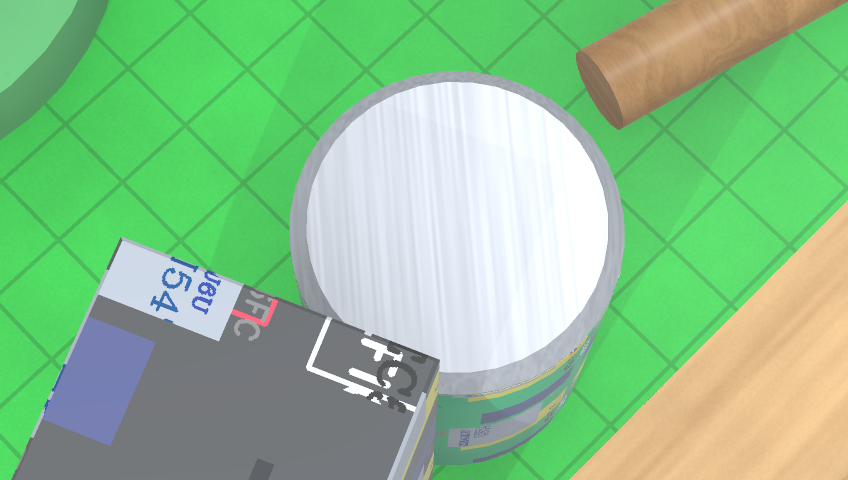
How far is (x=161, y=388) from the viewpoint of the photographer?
365mm

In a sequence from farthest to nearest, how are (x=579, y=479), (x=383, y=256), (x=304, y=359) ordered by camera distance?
(x=579, y=479)
(x=383, y=256)
(x=304, y=359)

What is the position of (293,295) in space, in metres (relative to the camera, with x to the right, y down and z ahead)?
(-0.036, 0.015, 0.529)

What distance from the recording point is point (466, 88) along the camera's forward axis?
0.428 meters

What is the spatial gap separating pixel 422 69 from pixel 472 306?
5.74 inches

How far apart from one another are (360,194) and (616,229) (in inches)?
2.23

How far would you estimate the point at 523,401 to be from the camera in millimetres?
440

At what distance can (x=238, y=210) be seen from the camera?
535 mm

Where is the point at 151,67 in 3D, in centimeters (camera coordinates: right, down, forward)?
(-7.7, -4.9, 54.6)

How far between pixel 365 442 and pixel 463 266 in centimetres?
6.7

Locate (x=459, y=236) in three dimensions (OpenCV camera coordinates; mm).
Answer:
(8, -1, 420)

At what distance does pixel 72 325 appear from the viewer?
526 mm

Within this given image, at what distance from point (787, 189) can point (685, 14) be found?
0.190ft

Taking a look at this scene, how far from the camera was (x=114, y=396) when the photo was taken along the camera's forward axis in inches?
14.35

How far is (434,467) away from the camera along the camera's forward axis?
517mm

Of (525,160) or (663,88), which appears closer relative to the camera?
(525,160)

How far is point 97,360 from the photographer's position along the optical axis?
36.6 centimetres

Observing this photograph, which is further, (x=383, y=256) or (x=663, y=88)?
(x=663, y=88)

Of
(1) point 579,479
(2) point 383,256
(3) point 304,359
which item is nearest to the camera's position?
(3) point 304,359

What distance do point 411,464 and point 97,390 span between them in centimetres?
7.3

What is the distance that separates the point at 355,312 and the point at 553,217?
4.8cm

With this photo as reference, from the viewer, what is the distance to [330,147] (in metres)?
0.425
